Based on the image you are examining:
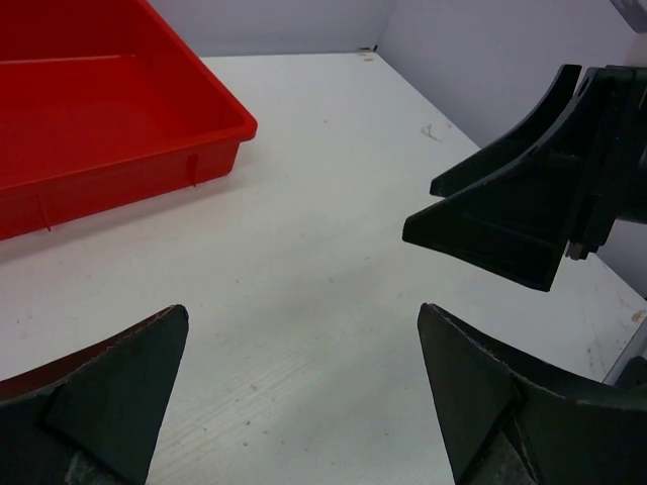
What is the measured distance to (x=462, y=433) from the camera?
0.105 meters

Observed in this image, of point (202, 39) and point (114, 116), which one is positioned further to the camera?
point (202, 39)

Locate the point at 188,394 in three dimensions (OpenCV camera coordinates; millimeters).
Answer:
(-112, 118, 311)

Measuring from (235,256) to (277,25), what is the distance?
0.489 metres

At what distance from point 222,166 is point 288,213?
92 mm

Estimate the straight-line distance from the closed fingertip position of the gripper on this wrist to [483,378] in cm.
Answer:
7.2

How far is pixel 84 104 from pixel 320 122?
316mm

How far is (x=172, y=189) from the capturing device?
42.6 cm

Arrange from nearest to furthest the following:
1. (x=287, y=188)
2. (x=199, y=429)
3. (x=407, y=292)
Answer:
1. (x=199, y=429)
2. (x=407, y=292)
3. (x=287, y=188)

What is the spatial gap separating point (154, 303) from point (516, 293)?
43.6 centimetres

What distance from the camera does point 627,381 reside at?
1.553 feet

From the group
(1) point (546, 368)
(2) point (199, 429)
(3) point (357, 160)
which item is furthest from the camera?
(3) point (357, 160)

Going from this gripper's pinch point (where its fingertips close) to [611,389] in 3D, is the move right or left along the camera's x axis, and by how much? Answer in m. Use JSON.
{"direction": "right", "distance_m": 0.061}

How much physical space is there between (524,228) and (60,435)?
0.193 metres

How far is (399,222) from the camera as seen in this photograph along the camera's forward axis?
52.7cm

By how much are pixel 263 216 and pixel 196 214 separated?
0.241ft

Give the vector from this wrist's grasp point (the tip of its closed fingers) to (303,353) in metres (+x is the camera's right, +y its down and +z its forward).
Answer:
(-0.016, 0.075, 0.217)

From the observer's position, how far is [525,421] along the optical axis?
74mm

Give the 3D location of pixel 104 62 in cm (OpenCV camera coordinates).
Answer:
(-30.0, -24.5, 51.9)

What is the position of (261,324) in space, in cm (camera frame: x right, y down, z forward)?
(-6.4, 7.4, 36.9)

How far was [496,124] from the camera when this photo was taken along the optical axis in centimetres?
74.0

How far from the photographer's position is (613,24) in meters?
0.574

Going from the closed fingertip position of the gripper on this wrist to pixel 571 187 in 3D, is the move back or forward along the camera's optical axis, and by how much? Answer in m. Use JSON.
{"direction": "forward", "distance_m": 0.027}

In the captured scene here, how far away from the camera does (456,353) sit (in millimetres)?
110

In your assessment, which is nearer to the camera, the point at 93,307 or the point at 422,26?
the point at 93,307

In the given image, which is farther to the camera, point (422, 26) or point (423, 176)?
point (422, 26)

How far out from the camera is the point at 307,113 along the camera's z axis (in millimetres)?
616
